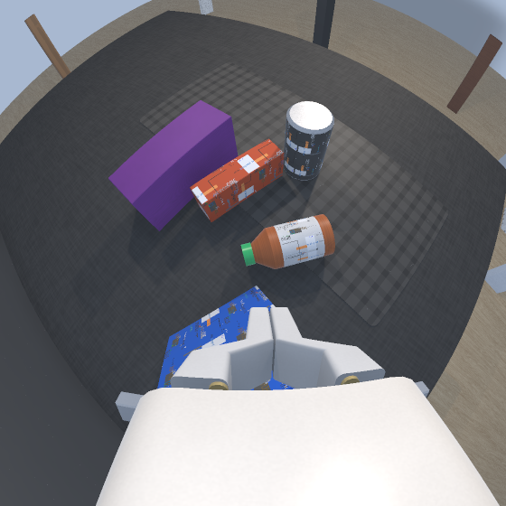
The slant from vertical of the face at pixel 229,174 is 90 degrees.
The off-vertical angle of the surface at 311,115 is 90 degrees.
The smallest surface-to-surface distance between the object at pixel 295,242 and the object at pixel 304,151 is 7.8 cm.
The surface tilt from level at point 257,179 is 90 degrees.
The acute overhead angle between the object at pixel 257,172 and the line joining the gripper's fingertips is 36 degrees.
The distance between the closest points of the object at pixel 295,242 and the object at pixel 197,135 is 12.6 cm.
